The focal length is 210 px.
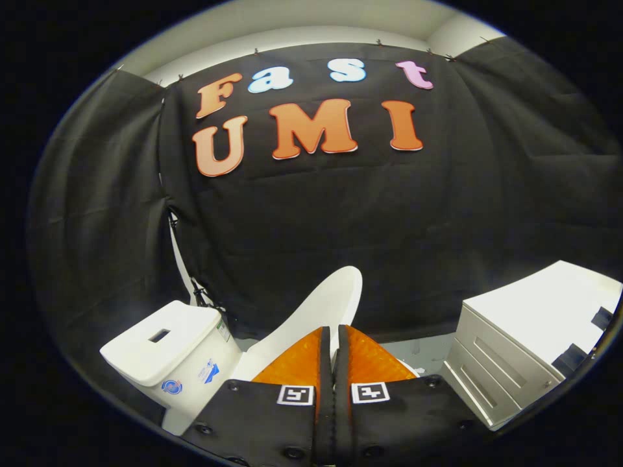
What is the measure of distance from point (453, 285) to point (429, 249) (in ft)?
1.16

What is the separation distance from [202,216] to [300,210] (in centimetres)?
63.1

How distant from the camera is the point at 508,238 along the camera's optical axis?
90.4 centimetres

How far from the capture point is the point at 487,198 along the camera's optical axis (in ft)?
2.93

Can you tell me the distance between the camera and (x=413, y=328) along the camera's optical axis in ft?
3.78

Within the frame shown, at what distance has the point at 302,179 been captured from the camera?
1.03 m

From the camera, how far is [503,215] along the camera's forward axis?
0.89 meters

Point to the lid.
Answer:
[328, 309]

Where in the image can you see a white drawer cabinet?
(514,349)

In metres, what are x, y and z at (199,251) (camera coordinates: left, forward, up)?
(0.751, 1.247, -0.136)

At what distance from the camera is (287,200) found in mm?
1065

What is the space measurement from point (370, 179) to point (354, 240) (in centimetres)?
36.9

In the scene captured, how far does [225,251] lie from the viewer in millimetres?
1198

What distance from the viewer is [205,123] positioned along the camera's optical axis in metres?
1.01

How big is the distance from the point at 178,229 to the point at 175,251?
0.557 feet

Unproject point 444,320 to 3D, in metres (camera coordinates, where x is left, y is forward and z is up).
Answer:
(-0.908, 1.116, -0.705)
